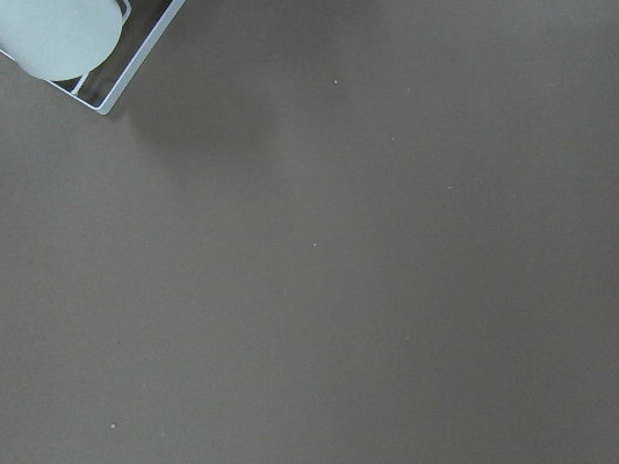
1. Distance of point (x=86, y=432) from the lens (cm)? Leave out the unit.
42
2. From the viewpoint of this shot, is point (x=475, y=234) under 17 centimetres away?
no
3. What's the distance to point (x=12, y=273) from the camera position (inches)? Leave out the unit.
17
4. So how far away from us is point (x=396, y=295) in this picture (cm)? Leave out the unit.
42
